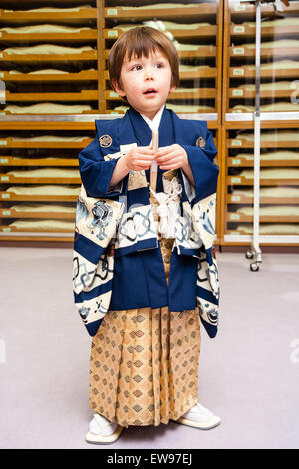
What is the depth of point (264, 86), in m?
3.29
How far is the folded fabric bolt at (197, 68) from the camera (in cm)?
335.9
